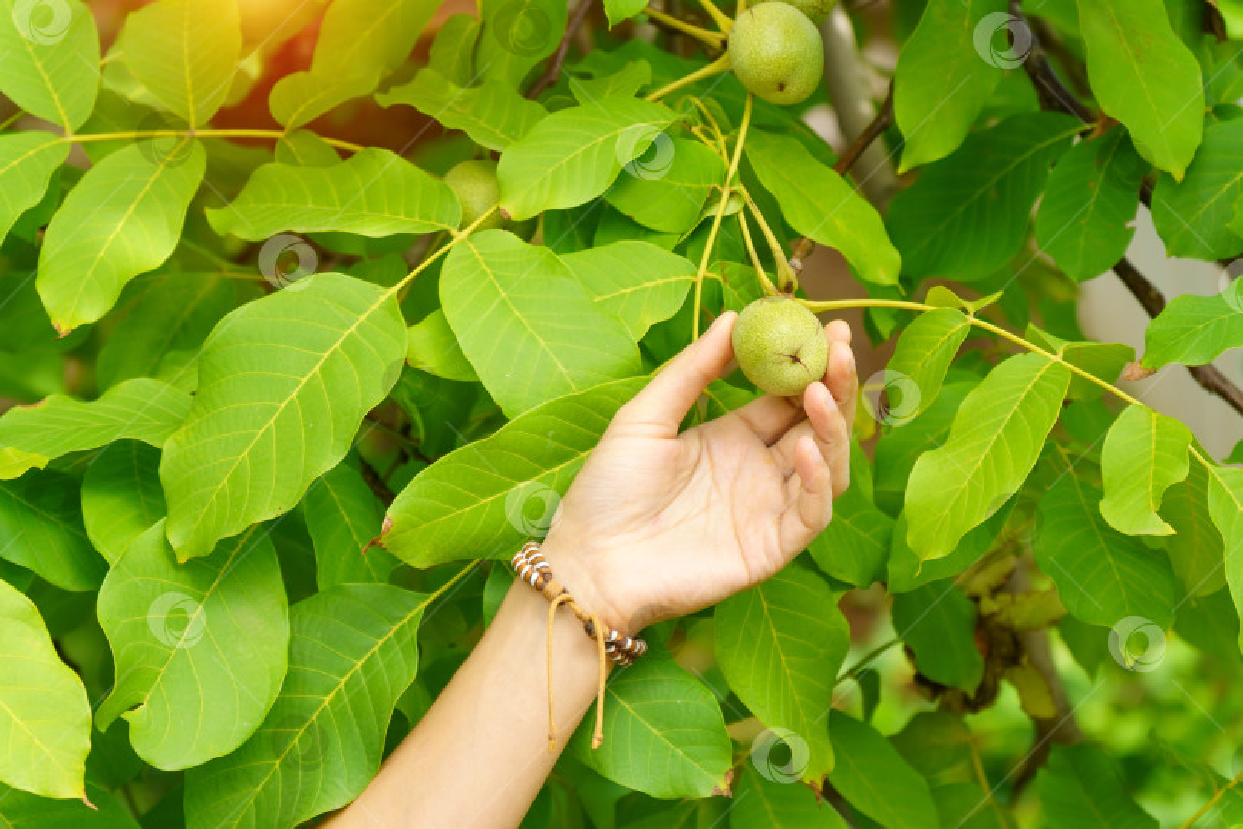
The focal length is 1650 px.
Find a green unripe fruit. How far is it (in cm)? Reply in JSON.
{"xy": [780, 346], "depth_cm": 76.4}
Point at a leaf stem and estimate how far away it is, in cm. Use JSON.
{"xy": [989, 329], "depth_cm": 81.8}
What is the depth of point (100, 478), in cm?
82.3
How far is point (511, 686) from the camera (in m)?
0.82
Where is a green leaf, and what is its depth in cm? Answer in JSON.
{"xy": [276, 406], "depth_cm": 77.8}
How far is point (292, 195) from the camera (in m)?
0.87
